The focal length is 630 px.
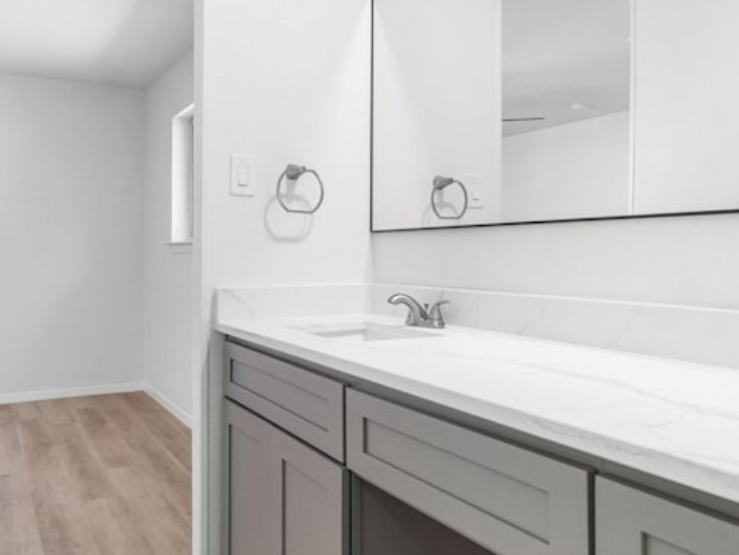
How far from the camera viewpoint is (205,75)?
1.81 m

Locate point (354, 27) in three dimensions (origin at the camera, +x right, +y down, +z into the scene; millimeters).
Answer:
(-53, -847, 2118)

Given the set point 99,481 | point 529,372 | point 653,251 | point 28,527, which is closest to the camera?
point 529,372

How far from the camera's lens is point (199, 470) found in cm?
187

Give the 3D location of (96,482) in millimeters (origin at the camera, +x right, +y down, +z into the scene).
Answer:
(-1299, 976, 2994)

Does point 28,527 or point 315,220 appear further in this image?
point 28,527

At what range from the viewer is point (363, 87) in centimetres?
215

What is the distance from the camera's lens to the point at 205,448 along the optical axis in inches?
73.1

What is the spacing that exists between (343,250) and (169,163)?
262 cm

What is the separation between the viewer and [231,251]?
6.18 feet

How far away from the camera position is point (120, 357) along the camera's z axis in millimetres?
4885

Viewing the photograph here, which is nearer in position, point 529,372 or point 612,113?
point 529,372

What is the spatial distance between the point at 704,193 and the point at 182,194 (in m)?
3.60

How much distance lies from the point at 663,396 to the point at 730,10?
74 cm

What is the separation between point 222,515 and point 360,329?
675mm

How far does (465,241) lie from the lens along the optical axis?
1.82 meters

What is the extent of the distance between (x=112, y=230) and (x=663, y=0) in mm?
4372

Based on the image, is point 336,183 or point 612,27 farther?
point 336,183

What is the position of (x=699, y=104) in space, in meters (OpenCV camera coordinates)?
(0.63, -0.33, 1.23)

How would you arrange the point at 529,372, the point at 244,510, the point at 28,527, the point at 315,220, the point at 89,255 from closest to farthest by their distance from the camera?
the point at 529,372 → the point at 244,510 → the point at 315,220 → the point at 28,527 → the point at 89,255

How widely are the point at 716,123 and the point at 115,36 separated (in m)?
3.53

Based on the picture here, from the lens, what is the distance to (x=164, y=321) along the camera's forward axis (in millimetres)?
4412

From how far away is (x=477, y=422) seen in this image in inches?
37.2
